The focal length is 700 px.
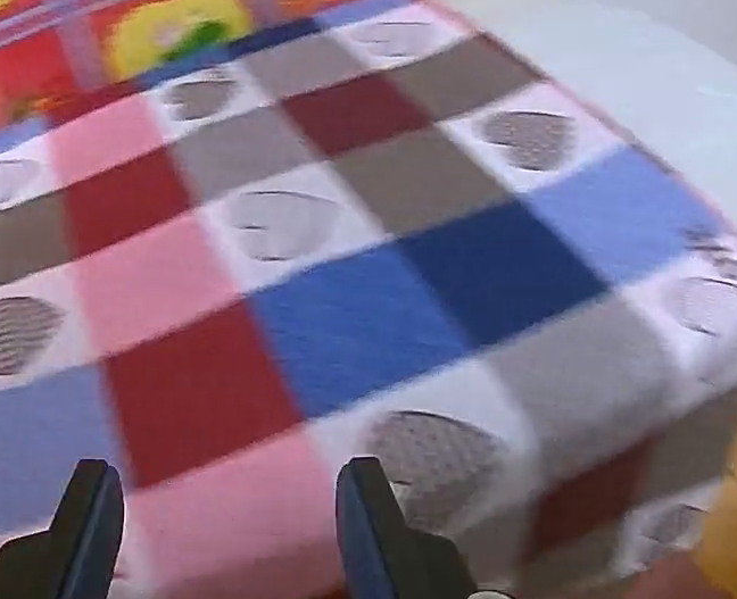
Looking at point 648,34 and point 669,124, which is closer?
point 669,124

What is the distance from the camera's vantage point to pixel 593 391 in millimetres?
268

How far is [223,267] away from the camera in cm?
33.5

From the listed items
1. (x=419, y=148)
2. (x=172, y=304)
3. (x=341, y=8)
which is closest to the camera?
(x=172, y=304)

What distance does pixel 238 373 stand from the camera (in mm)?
289

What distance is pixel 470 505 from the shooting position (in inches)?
10.12

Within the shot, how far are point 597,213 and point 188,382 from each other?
0.21 meters

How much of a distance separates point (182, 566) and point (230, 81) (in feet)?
1.13

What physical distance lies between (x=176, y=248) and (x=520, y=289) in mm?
173

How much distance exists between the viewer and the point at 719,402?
30.6 centimetres

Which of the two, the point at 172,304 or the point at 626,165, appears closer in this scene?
the point at 172,304

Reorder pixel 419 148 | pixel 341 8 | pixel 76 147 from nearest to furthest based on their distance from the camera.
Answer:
pixel 419 148
pixel 76 147
pixel 341 8

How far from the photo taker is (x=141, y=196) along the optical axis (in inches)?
15.24

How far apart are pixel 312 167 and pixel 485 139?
0.10 metres

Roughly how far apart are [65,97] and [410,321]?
0.35 meters

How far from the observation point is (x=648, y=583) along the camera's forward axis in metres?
0.92

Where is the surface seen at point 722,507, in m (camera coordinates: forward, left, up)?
(0.983, -0.579, -0.322)

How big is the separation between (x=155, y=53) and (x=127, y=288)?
0.26 m

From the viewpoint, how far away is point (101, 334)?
0.31m

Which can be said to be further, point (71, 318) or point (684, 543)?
point (684, 543)

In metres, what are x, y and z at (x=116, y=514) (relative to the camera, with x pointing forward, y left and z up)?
(0.109, 0.042, -0.037)

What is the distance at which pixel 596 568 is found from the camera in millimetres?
369

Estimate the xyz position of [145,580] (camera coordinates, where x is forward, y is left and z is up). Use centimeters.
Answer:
(22.6, 7.6, -10.1)
